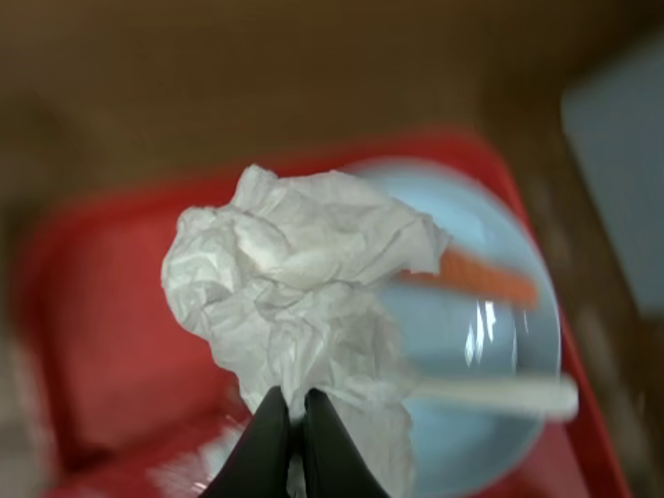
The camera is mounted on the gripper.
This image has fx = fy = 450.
Input: Between the spot at pixel (109,266) and the spot at pixel (277,231), what's closest to the camera?
Output: spot at pixel (277,231)
Input: How far into the scene is the spot at pixel (646,262), counting from the camera, in meters?
Output: 0.316
Input: From where this photo was taken, how far away is the spot at pixel (240,446), in meters?
Output: 0.067
Input: How far from the spot at pixel (109,266) is the spot at pixel (273,255), in meters?
Output: 0.153
Input: What's the distance from my viewpoint to the spot at pixel (273,255), in meters?
Output: 0.127
Input: I need to know if the spot at pixel (500,39) is closer than 0.5 m to the camera.
Output: Yes
Input: Along the viewing direction, how far away is the spot at pixel (223,269), in meters?
Output: 0.126
